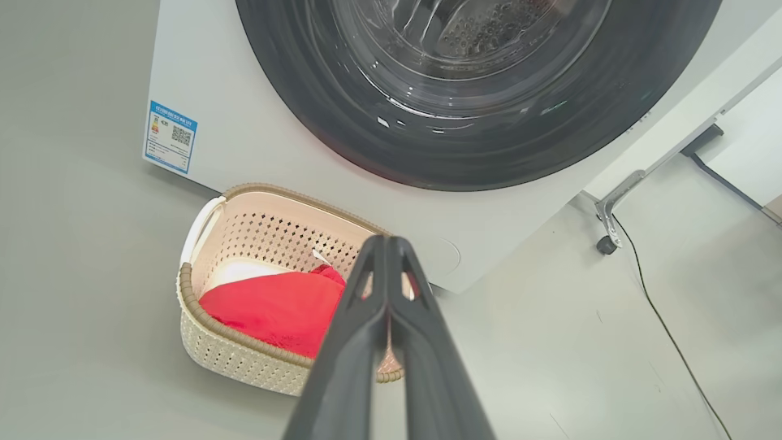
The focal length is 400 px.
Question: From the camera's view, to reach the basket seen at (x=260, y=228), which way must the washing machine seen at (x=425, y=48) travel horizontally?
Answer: left

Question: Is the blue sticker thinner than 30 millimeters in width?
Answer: no

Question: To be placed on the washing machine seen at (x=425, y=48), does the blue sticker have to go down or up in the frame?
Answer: up

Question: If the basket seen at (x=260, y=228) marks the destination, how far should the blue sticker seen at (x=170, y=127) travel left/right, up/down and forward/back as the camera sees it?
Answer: right 123 millimeters, then down 136 millimeters, then back 2 millimeters

